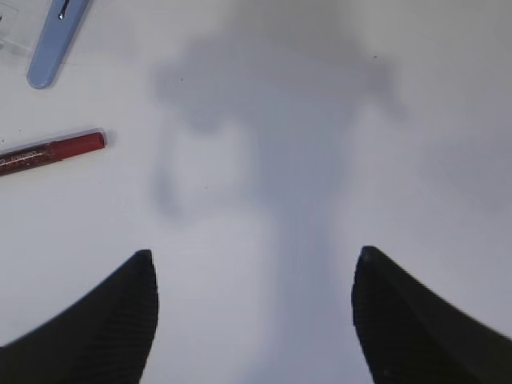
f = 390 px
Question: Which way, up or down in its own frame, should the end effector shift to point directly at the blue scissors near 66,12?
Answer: Up.

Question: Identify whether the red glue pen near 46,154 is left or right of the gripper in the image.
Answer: Left.

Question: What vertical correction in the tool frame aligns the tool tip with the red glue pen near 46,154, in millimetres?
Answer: Down by 21 mm.

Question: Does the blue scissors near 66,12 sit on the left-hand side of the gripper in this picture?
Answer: Yes.

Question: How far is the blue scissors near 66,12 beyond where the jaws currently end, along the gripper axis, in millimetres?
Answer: About 184 mm.

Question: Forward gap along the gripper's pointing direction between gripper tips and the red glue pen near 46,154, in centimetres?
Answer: About 14.9 cm.

